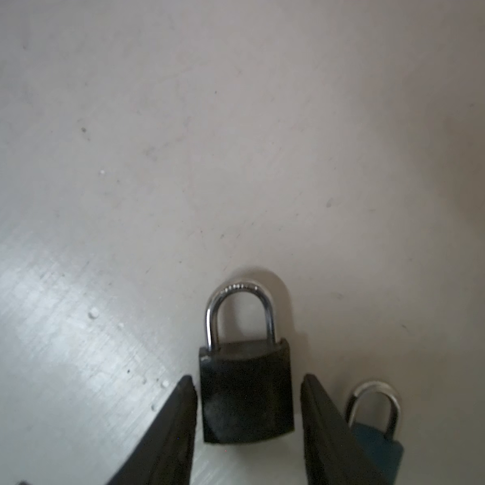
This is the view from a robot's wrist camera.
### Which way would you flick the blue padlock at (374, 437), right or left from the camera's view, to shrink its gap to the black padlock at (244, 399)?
left

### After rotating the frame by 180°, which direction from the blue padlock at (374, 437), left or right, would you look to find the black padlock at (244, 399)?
right

